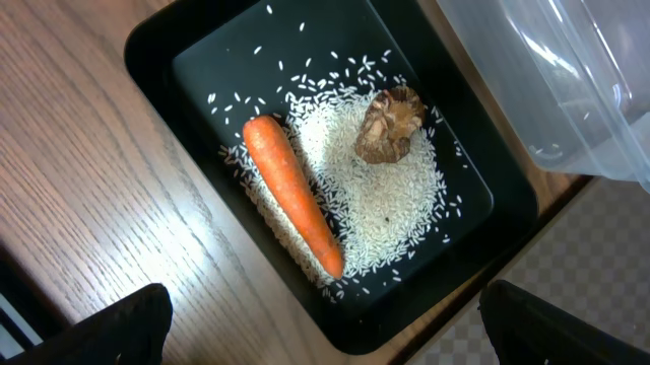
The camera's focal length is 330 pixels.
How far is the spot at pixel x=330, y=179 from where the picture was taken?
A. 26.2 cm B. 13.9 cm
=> A
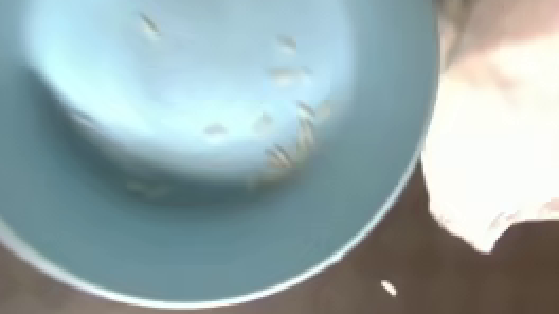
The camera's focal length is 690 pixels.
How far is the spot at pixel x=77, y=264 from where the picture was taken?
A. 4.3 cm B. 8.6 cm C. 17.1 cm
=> C
